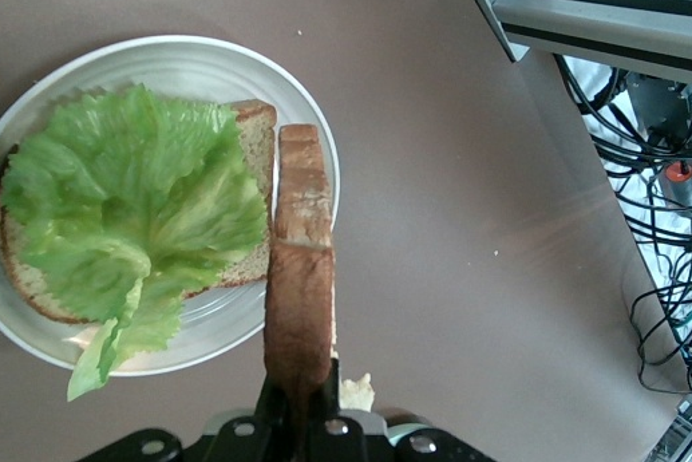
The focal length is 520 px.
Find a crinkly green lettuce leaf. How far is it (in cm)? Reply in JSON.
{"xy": [135, 200], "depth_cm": 25.6}
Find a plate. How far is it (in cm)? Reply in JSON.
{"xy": [204, 68], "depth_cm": 26.9}
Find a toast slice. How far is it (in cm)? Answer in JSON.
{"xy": [254, 115], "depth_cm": 29.3}
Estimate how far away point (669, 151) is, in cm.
55.2
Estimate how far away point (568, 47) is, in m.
0.343
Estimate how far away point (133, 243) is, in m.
0.260
